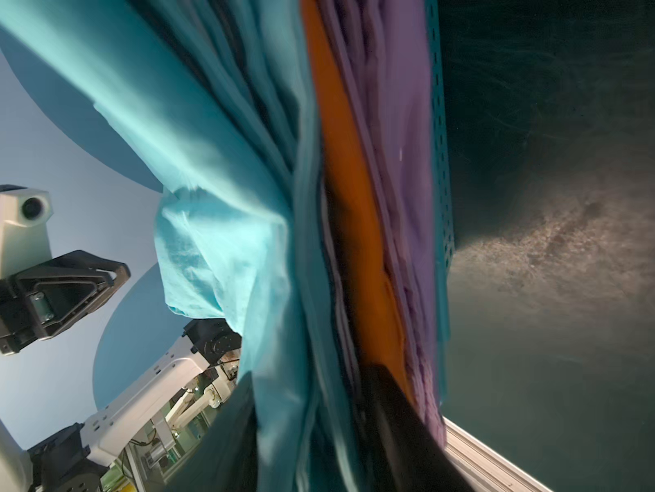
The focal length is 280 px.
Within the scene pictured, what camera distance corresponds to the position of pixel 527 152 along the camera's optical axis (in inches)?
6.42

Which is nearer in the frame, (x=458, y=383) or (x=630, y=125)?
(x=630, y=125)

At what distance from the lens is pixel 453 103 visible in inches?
6.98

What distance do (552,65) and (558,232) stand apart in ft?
0.272

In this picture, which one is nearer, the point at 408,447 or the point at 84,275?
the point at 408,447

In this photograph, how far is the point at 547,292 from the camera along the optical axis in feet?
0.617

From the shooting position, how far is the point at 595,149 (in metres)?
0.145

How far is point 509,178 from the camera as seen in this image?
175mm

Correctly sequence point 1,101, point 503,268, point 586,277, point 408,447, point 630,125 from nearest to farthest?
point 408,447
point 630,125
point 586,277
point 503,268
point 1,101

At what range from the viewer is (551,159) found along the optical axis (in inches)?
6.19

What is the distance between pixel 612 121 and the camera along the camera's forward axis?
0.449 feet

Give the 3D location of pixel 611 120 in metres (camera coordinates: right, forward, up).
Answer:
(0.130, 0.137, 0.054)

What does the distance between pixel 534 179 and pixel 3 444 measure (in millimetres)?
655

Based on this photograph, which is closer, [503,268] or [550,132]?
[550,132]

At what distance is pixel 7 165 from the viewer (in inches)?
18.96

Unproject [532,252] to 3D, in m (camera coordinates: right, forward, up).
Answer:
(0.127, 0.183, -0.003)

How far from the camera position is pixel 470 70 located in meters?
0.164

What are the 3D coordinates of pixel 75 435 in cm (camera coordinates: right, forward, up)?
(-39.4, 40.2, -27.5)

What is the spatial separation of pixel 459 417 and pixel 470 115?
0.262 metres

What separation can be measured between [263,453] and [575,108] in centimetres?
19.1

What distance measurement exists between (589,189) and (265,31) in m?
0.176

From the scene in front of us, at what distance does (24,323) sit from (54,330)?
0.023 meters

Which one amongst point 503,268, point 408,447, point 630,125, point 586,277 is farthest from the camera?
point 503,268
